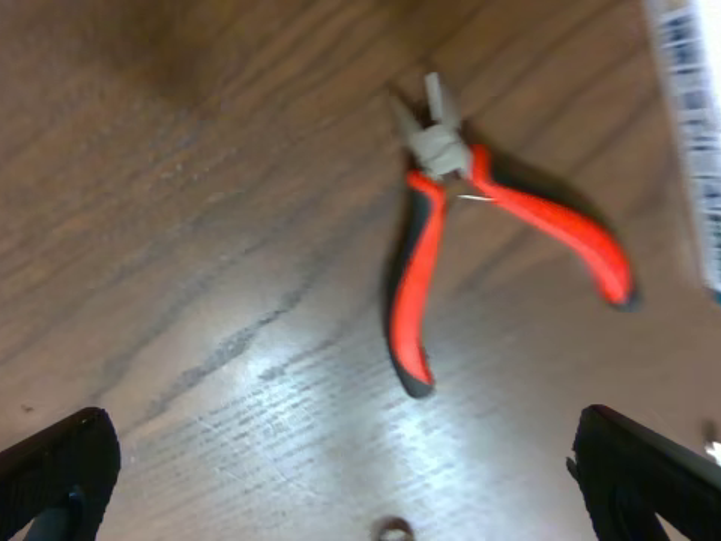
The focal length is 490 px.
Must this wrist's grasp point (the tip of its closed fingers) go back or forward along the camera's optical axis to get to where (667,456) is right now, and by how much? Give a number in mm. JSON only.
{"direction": "back", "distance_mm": 21}

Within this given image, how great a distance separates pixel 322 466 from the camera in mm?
201

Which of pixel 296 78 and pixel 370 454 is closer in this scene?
pixel 296 78

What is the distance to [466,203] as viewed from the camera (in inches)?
6.55

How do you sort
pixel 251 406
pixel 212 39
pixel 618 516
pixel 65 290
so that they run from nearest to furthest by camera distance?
1. pixel 618 516
2. pixel 212 39
3. pixel 65 290
4. pixel 251 406

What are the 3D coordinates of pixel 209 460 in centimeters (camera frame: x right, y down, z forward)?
(-6.2, 7.8, 19.6)

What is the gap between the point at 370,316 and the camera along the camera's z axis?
0.586 ft

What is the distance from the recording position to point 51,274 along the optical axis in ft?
0.54

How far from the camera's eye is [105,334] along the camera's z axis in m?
0.17

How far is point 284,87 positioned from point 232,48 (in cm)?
1.9

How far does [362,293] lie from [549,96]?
8.9cm

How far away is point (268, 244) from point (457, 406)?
0.322 ft

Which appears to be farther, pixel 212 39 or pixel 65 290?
pixel 65 290

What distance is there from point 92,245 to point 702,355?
0.23 m

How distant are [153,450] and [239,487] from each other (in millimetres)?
39

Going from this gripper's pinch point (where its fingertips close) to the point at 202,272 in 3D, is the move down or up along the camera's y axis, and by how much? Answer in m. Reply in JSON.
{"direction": "up", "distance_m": 0.034}

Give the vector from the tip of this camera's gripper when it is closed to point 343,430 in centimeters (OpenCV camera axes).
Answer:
(-0.2, 3.0, 10.0)

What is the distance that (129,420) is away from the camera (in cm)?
18.7

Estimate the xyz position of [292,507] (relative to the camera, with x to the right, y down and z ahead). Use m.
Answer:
(-0.029, 0.101, 0.207)

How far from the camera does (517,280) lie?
17.8 centimetres

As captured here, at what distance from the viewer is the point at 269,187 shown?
160 mm

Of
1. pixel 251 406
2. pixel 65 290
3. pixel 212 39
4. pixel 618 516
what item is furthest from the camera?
pixel 251 406

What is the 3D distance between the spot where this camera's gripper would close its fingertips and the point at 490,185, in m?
0.10

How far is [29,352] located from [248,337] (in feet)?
0.27

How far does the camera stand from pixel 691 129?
0.510 feet

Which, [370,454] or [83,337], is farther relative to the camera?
[370,454]

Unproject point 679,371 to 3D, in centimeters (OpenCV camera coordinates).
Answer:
(12.5, 4.0, 19.6)
